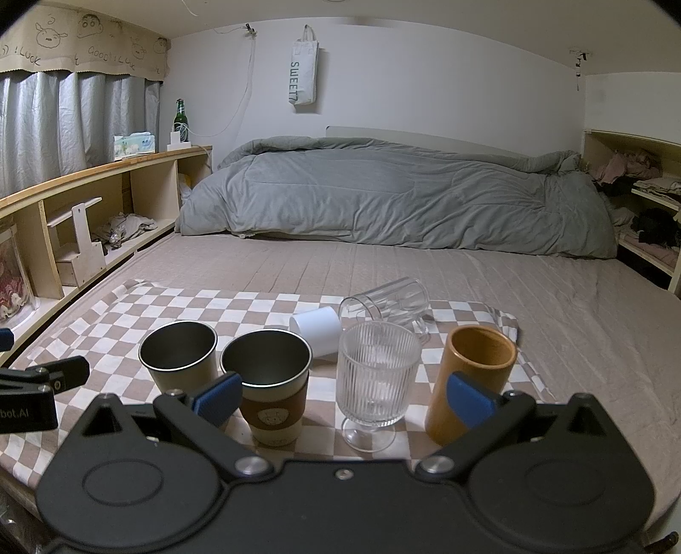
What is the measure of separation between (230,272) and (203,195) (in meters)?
0.419

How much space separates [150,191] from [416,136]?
1.210 meters

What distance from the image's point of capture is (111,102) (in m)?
0.877

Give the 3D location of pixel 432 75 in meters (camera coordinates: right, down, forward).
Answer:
(0.400, -1.030, 1.186)

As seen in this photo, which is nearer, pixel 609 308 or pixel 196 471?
pixel 196 471

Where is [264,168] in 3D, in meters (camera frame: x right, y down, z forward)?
(-0.318, -0.491, 1.131)

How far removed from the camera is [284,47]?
1.119 m

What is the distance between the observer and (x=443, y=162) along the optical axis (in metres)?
1.255

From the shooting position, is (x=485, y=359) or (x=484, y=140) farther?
(x=484, y=140)

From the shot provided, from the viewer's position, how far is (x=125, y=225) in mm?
893

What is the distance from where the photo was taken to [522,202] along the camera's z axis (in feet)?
3.804

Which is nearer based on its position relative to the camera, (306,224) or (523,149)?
(306,224)

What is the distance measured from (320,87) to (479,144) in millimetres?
808

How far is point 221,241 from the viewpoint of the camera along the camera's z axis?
1.050 metres

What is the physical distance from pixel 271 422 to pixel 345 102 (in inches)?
55.50

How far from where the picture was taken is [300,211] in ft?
3.548

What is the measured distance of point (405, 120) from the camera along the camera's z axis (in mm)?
1301
